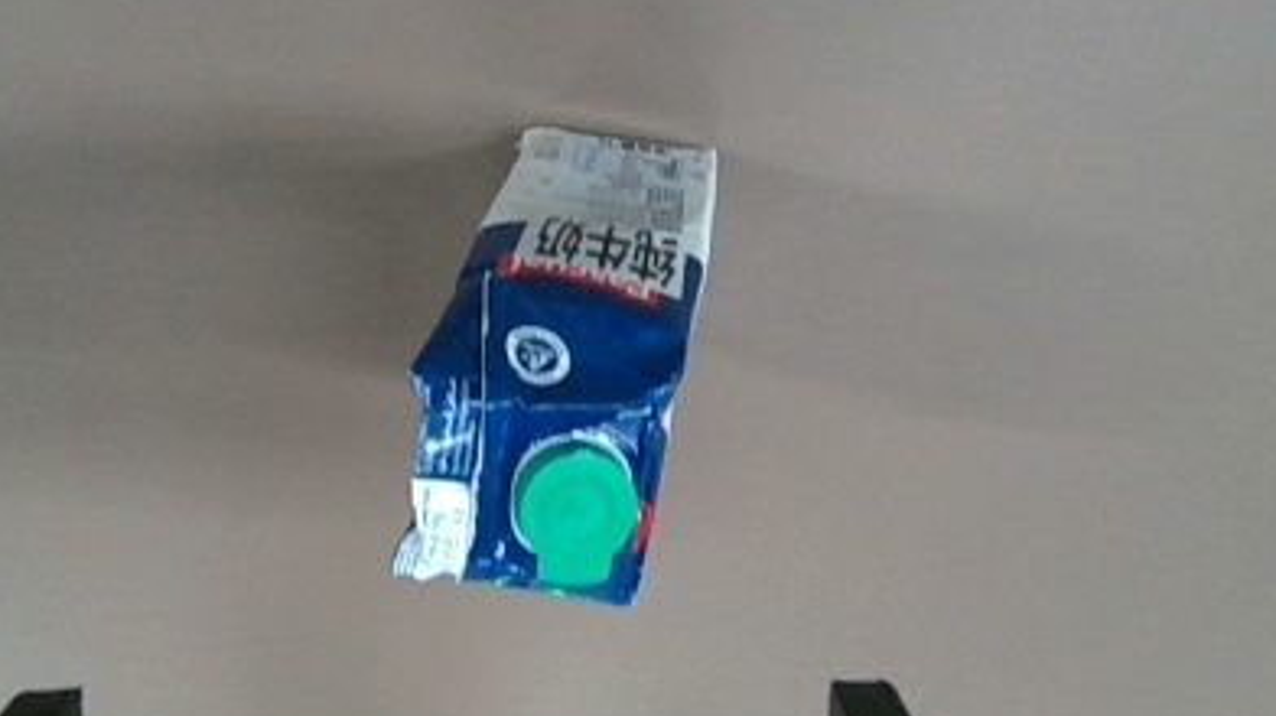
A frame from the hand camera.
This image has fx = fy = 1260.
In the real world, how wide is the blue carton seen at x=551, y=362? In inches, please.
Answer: The blue carton seen at x=551, y=362: about 2.5 in.
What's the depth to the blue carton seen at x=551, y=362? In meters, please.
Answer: About 0.325 m from the camera.
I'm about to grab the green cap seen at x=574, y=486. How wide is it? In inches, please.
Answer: Around 1.2 in across.
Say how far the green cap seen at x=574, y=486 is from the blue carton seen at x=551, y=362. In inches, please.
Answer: Around 1.3 in.
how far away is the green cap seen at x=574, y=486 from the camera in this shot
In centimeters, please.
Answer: Around 31.4 cm.
